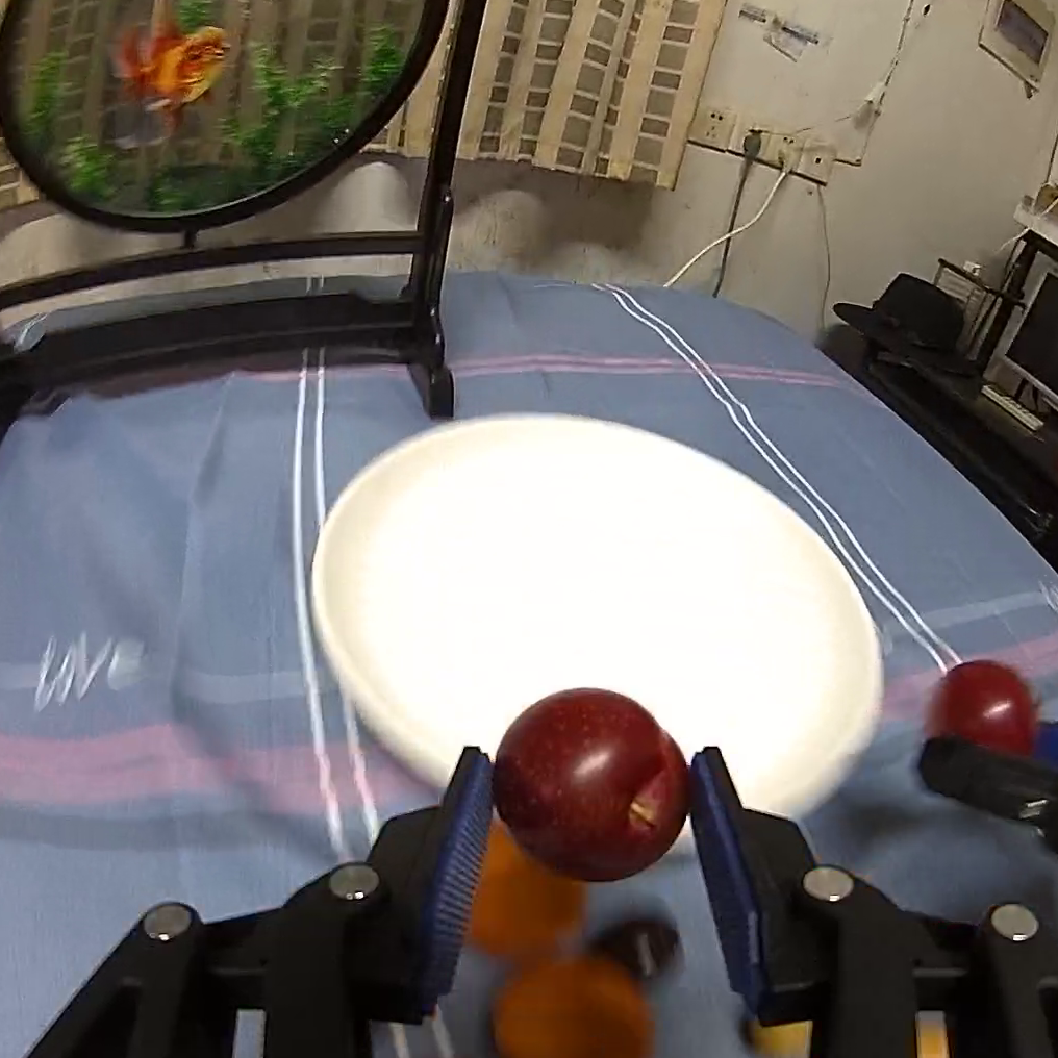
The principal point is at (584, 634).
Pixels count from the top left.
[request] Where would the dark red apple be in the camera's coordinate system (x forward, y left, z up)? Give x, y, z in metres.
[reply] 0.110, 0.000, -0.033
